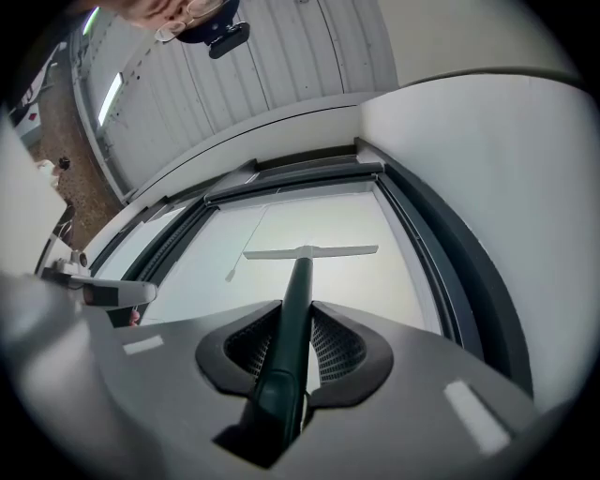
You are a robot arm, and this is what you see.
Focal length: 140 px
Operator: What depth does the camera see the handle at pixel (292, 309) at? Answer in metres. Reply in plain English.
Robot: From the lens, the handle at pixel (292, 309) is about 0.095 metres away.
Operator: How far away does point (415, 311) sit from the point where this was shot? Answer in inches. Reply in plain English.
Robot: From where the picture was taken, point (415, 311) is about 7.6 inches away.
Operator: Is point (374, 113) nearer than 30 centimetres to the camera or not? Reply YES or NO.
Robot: NO
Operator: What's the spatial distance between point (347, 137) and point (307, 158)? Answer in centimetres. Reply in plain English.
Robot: The distance of point (347, 137) from point (307, 158) is about 36.8 centimetres.
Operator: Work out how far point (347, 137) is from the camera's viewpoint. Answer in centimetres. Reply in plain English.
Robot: Point (347, 137) lies at roughly 94.8 centimetres from the camera.
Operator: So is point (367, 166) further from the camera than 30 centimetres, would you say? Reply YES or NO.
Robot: YES
